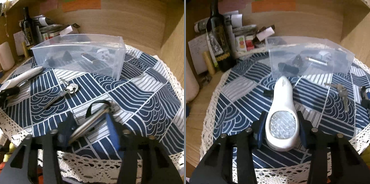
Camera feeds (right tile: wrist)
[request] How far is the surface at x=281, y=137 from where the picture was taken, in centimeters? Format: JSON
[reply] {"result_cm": 8.0}
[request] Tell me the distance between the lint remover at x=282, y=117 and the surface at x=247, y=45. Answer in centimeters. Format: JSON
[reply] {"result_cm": 31.3}
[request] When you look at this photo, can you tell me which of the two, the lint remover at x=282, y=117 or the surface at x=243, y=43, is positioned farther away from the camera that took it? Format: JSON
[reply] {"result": "surface at x=243, y=43"}
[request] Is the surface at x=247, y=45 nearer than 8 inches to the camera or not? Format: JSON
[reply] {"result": false}
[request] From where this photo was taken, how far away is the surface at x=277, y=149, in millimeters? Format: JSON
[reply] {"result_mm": 80}
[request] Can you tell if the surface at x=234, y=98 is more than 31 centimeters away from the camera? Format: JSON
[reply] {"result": false}
